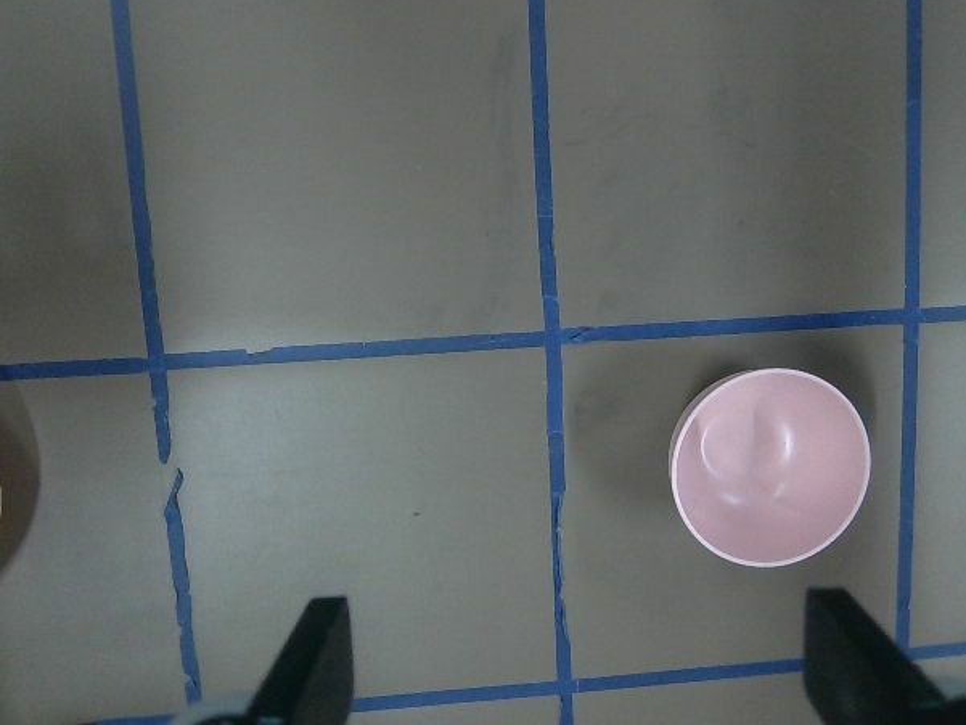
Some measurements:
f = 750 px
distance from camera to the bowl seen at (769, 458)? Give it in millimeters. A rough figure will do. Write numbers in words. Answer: four hundred eighty-one millimetres
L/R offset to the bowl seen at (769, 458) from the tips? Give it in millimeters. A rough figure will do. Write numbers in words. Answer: one hundred forty-seven millimetres to the right
